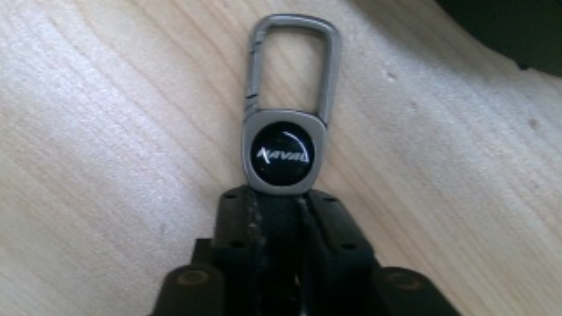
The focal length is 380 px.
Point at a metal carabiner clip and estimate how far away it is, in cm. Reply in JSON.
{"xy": [285, 132], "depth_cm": 8.1}
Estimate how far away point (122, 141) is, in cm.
10.1
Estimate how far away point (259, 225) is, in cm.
8.4
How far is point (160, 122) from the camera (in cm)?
10.0
